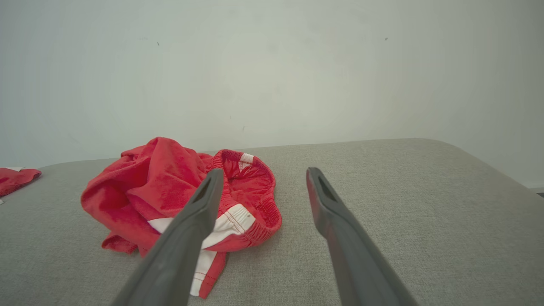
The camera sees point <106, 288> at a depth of 19.8 centimeters.
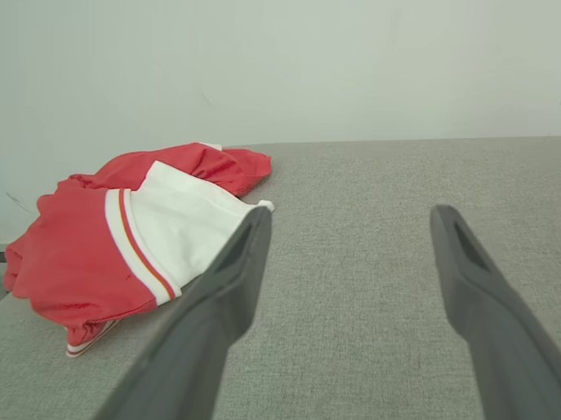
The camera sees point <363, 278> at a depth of 27.6 centimeters.
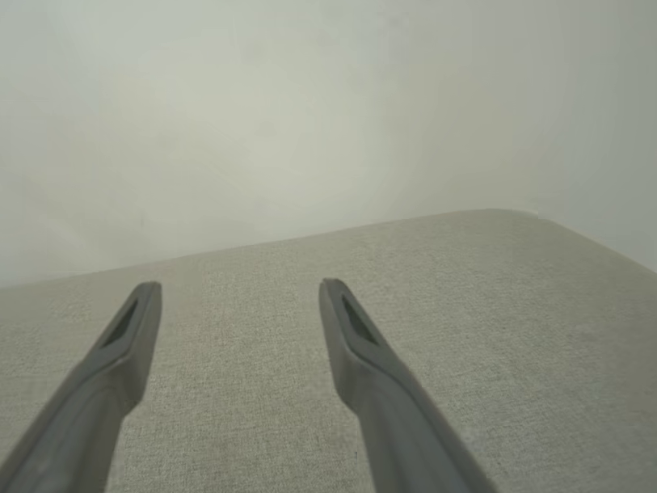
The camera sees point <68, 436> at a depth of 5.6 centimeters.
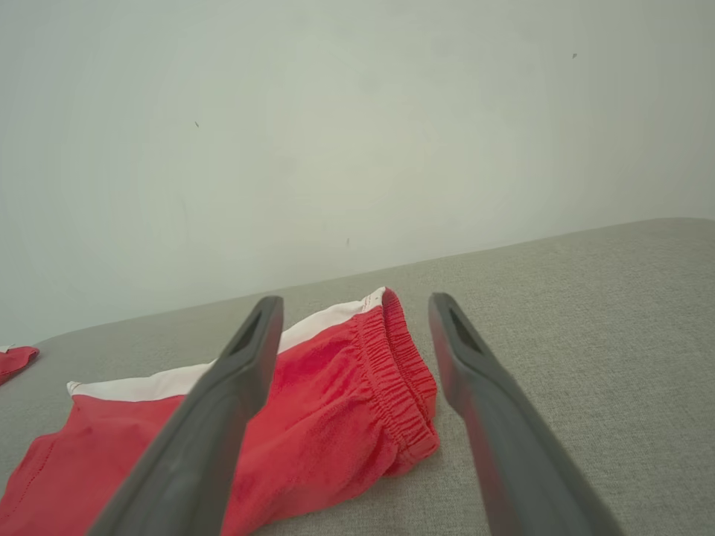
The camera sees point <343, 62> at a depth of 56.6 centimeters.
